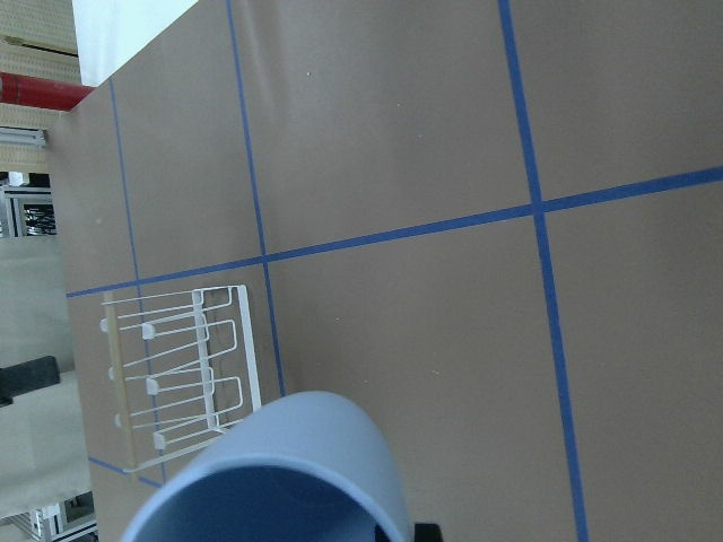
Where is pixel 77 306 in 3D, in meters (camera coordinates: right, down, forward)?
(-0.662, 0.087, 1.212)

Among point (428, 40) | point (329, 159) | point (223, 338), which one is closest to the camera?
point (428, 40)

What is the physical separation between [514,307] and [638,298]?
10.7 cm

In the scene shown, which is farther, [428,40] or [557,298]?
[428,40]

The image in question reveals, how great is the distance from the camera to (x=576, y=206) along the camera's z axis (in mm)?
437

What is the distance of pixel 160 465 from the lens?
998 millimetres

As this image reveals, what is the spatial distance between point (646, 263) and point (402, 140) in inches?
10.47

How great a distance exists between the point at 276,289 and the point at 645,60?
1.641ft

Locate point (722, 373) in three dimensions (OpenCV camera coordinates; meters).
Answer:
(0.261, 0.075, 0.376)

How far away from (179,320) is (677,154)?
2.551 ft

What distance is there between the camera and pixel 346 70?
59.6 centimetres

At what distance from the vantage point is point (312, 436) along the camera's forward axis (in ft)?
0.496

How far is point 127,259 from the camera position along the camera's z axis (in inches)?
40.29

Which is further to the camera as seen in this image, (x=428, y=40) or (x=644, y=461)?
(x=428, y=40)

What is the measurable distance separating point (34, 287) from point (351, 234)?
1525 millimetres

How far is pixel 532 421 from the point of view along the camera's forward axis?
18.89 inches

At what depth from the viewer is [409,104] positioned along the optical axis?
0.542m

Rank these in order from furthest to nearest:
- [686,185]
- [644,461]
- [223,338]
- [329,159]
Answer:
[223,338] → [329,159] → [644,461] → [686,185]

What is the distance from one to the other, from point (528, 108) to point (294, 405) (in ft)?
1.245

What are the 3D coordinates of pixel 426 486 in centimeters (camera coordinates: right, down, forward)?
(7.1, 23.7, 57.0)

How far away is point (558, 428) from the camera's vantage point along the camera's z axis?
0.463 metres

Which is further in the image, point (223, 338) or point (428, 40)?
point (223, 338)

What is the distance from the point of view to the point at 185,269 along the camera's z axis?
0.874 metres
